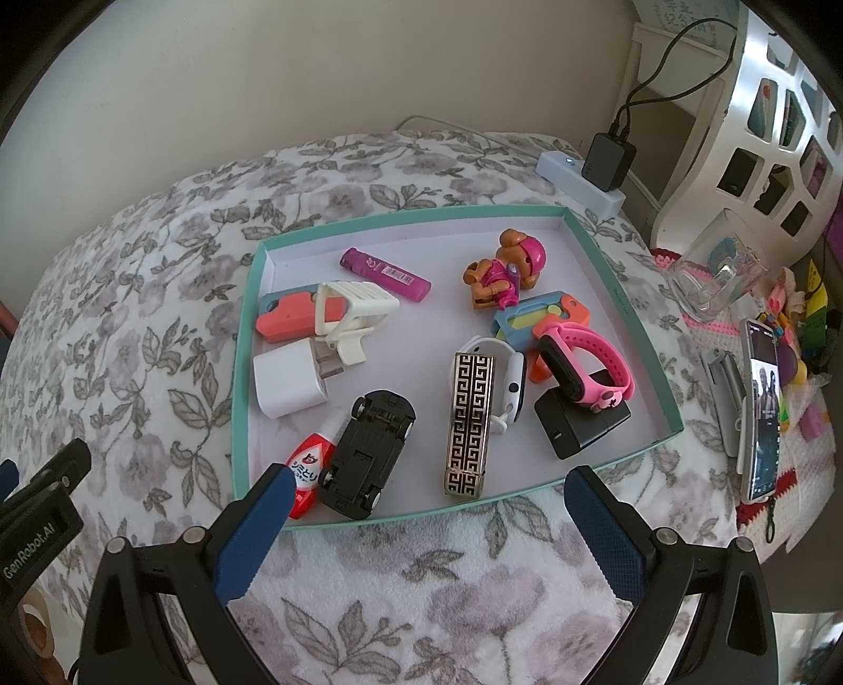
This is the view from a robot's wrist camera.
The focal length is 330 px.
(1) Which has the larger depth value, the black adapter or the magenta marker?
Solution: The magenta marker
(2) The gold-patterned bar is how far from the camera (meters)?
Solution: Around 0.170 m
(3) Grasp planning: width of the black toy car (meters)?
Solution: Around 0.035 m
